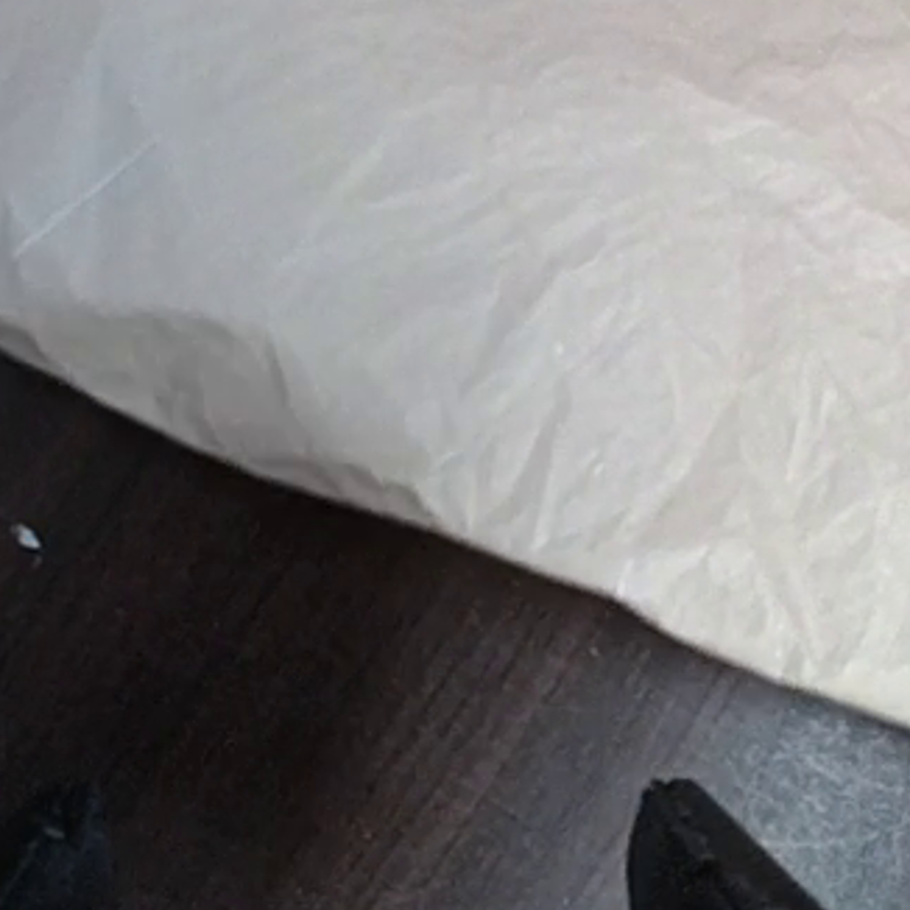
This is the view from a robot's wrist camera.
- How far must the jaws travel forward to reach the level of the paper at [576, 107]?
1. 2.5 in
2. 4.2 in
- 2.
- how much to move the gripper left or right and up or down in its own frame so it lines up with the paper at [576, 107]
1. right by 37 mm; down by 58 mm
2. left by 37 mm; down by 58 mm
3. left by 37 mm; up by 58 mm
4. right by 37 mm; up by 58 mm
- 4.
